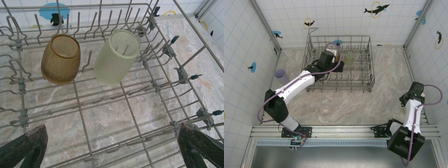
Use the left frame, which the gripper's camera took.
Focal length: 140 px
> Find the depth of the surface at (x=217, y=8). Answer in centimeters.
The depth is 58.3 centimeters.
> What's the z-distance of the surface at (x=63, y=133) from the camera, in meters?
Close to 0.297 meters.
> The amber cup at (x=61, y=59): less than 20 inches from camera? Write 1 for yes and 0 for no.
1
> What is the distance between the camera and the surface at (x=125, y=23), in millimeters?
Roughly 435 millimeters from the viewpoint.
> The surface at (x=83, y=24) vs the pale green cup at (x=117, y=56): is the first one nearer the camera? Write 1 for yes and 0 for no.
0
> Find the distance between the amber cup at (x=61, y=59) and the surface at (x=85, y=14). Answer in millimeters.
311 millimeters or so.
